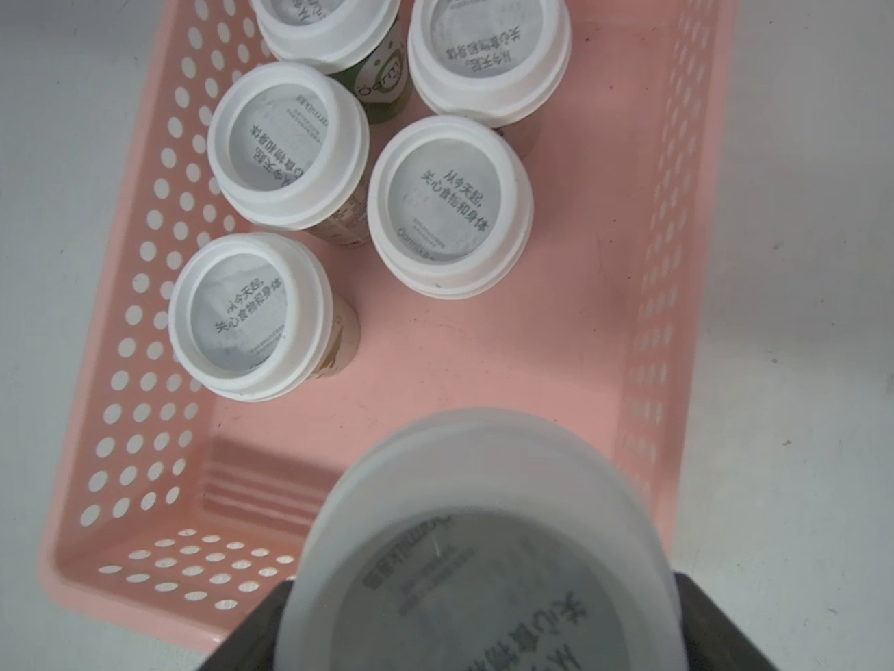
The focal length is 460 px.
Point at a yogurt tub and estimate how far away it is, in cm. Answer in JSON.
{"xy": [261, 324], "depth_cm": 19.9}
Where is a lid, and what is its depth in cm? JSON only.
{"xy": [448, 190], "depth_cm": 19.5}
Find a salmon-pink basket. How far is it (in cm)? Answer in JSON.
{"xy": [197, 478], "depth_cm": 27.2}
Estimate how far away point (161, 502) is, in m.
0.26
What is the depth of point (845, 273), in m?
0.24
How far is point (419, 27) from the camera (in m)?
0.20
